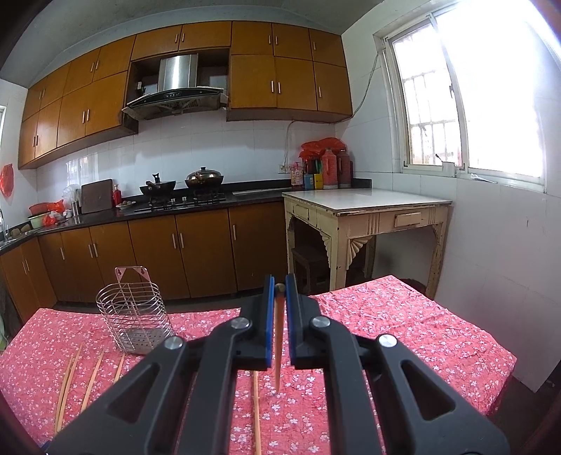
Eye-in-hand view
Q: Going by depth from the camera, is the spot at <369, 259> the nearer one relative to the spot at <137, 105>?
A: nope
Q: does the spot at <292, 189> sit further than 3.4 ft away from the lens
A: yep
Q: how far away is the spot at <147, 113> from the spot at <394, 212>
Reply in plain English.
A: roughly 6.5 ft
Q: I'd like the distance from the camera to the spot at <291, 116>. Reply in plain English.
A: It's 5.9 ft away.
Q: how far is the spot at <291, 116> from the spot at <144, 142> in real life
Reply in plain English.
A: 4.7 ft
